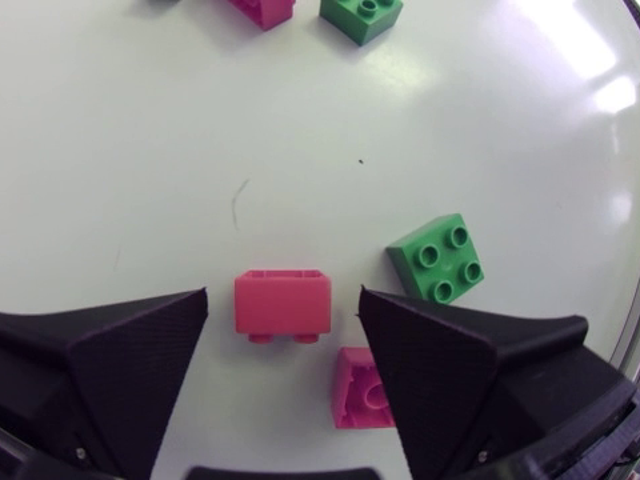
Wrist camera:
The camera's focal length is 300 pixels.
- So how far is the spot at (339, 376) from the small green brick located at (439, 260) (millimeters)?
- The distance is about 62 mm.
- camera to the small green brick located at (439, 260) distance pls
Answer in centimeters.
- The small green brick located at (439, 260) sits about 11.4 cm away.
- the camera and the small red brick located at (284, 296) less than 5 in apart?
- Yes
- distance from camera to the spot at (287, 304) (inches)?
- I'd estimate 4.1 in.
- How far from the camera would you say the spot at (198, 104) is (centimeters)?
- The camera is 12.4 cm from the spot at (198, 104).
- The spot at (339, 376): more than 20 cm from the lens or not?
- No
